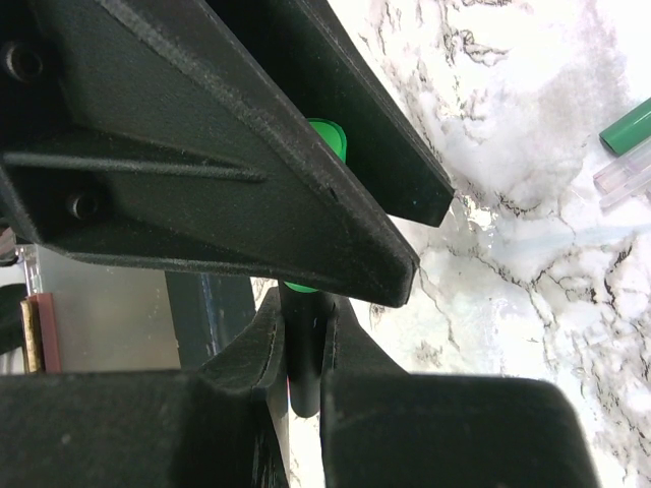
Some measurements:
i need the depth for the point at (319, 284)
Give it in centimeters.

~8.3 centimeters.

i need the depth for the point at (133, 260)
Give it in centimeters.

~8.7 centimeters.

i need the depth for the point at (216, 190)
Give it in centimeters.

~7.7 centimeters.

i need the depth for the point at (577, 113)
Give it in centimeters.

~17.6 centimeters.

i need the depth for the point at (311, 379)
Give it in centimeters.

~7.1 centimeters.

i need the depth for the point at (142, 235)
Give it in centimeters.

~9.0 centimeters.

